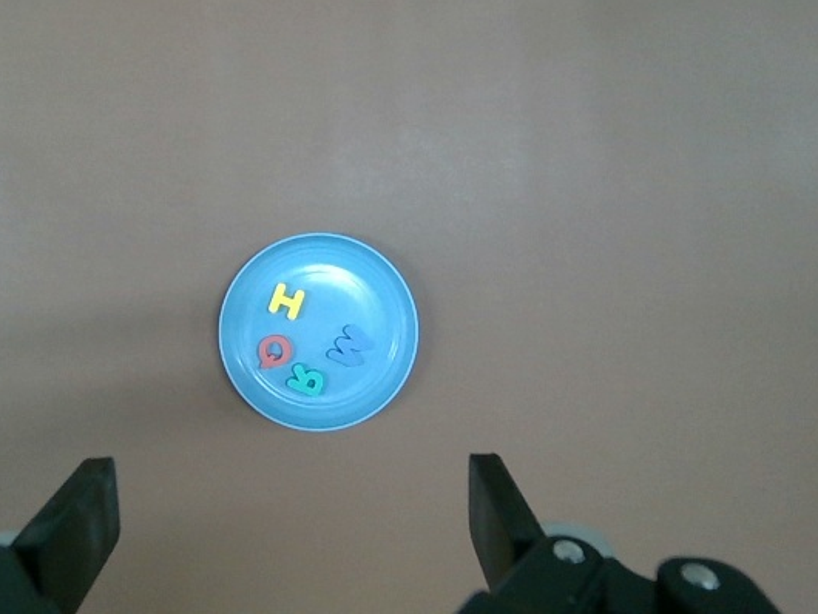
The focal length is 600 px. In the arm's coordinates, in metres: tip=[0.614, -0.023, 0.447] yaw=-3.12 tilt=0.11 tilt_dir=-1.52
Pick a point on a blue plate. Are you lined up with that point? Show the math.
Blue plate: pixel (318, 313)
Where the gripper would land: (321, 301)
Error right in the picture ≈ -0.002 m
Error up in the picture ≈ -0.013 m
Picture right, in the arm's axes = (cos(yaw), sin(yaw)) = (cos(-3.12), sin(-3.12)) = (-1.000, -0.022)
Picture up, in the arm's axes = (-sin(yaw), cos(yaw)) = (0.022, -1.000)
Move = error right × picture right + error up × picture up = -0.002 × (-1.000, -0.022) + (-0.013) × (0.022, -1.000) = (0.002, 0.013) m
New position = tip + move = (0.614, -0.023) + (0.002, 0.013) = (0.616, -0.010) m
Length of the move = √(0.002² + 0.013²) = 0.013 m
Lined up (within 0.02 m)? 0.013 < 0.02, so yes
